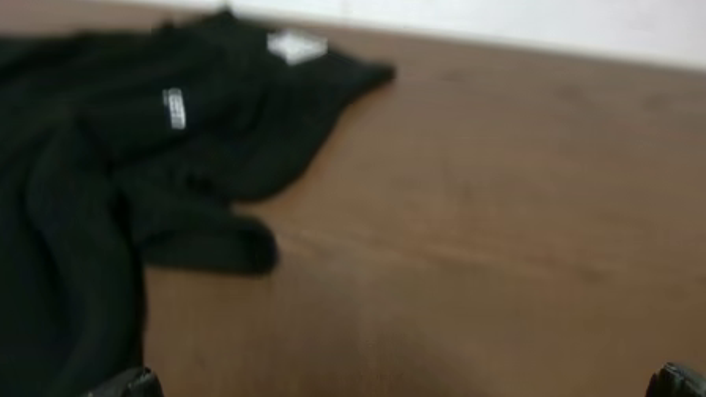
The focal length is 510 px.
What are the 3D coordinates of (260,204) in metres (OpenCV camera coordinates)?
(-0.057, 0.004, 0.331)

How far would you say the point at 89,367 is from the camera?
23.5 cm

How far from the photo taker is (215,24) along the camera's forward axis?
0.51m

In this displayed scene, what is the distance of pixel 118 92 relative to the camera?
1.309ft

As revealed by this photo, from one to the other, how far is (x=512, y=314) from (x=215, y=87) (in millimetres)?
278

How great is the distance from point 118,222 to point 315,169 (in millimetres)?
128

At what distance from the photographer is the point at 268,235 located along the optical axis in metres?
0.30

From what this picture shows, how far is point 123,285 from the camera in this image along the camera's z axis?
26.7 cm

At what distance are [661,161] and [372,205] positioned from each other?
253mm

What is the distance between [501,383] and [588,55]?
17.53 inches

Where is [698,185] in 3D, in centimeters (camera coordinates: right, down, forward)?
(27.5, -1.1, 37.8)

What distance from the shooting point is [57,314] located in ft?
0.84

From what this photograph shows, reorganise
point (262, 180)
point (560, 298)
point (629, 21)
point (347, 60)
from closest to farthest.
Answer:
point (560, 298), point (262, 180), point (347, 60), point (629, 21)

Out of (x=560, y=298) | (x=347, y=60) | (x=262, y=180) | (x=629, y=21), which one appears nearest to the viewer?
(x=560, y=298)

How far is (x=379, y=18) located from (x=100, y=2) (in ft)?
0.97

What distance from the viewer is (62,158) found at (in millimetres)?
307

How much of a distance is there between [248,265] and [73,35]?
296 millimetres

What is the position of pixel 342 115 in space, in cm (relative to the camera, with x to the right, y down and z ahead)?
(-0.7, -6.7, 42.0)

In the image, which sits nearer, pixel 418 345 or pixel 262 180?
pixel 418 345

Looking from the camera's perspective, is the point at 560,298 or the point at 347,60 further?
the point at 347,60

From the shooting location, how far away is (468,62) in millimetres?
518

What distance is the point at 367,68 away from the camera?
46.4 cm

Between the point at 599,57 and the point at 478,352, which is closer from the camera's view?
the point at 478,352
